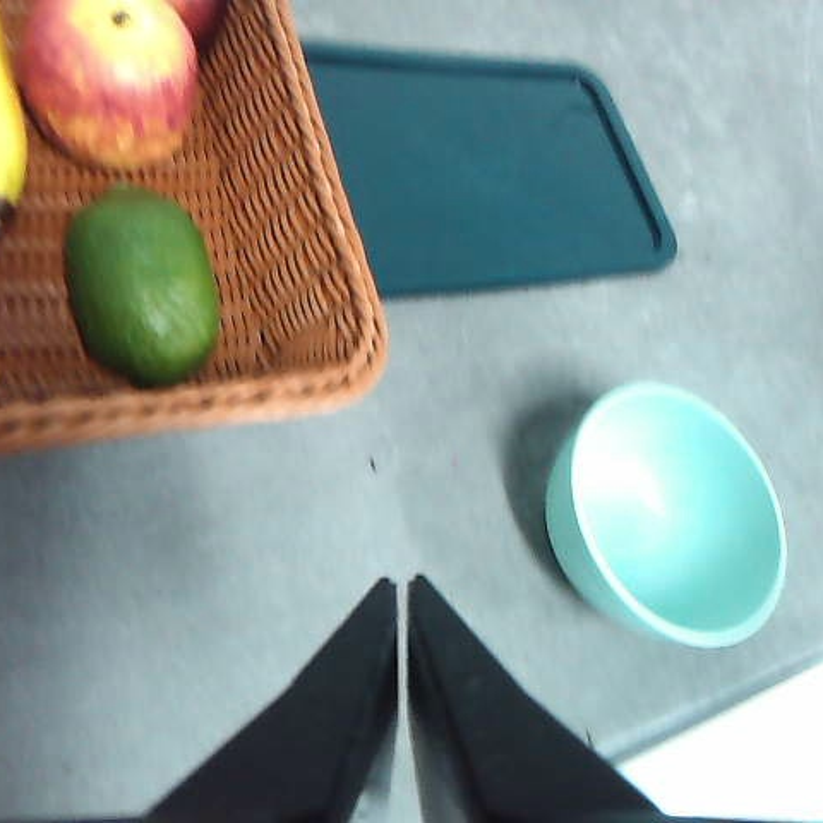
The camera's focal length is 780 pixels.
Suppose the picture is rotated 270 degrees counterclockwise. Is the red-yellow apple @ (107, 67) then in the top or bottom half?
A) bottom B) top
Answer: B) top
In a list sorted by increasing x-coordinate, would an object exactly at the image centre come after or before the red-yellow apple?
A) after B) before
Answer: A) after
